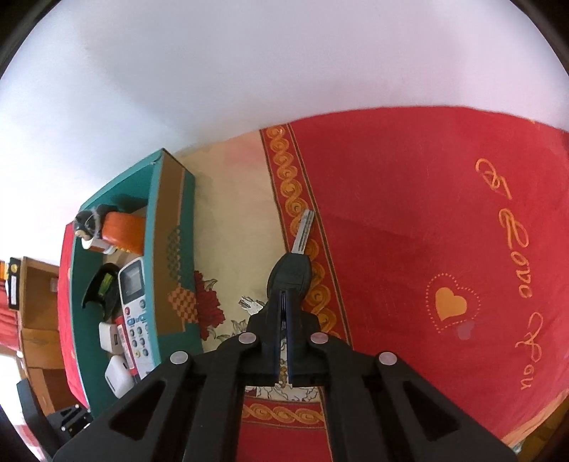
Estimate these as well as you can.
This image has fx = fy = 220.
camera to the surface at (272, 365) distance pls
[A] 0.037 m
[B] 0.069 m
[B]

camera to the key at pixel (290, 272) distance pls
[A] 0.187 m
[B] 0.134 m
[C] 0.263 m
[B]

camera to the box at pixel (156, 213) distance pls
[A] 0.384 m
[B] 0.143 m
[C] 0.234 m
[B]

